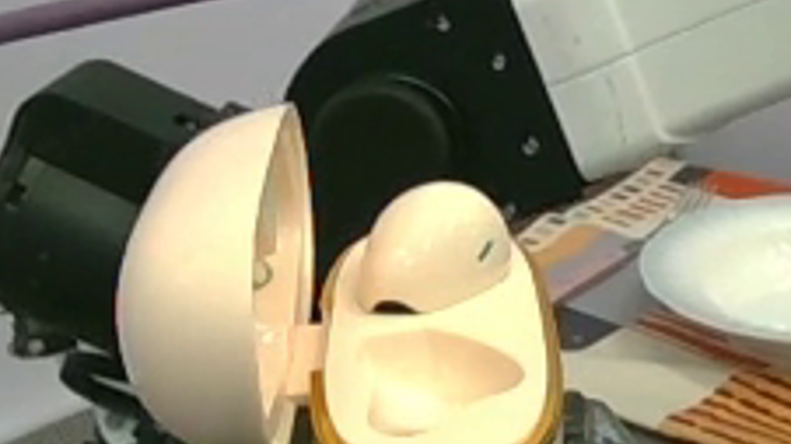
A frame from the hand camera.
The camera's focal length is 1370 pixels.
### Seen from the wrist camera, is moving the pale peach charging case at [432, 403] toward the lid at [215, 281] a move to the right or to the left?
Left.

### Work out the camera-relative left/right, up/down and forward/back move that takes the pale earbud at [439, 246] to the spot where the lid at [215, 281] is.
0.7 in left, 0.1 in down, 1.0 in back.

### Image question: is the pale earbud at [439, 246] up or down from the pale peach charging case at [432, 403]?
Up.

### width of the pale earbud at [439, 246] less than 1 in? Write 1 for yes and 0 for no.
1

